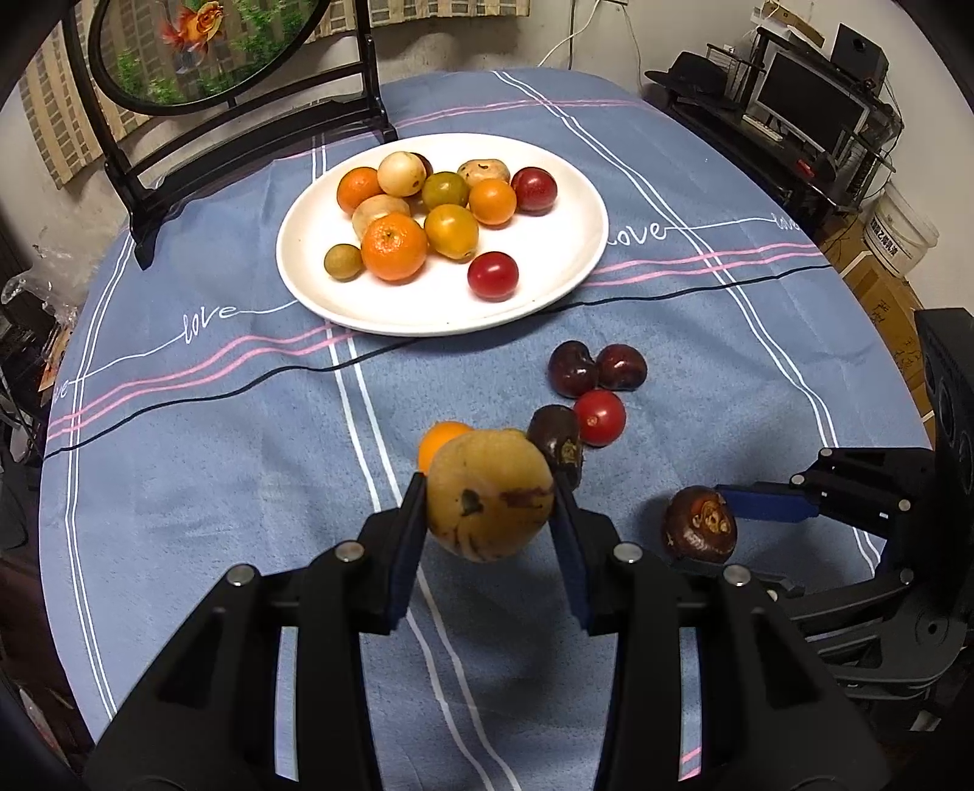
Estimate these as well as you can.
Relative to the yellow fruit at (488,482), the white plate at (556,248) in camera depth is farther.
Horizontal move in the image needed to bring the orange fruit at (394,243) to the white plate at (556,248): right.
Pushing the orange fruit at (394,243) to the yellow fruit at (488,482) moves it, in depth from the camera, closer
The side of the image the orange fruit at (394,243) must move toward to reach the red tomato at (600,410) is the right.
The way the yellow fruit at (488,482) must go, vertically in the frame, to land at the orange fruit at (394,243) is up.
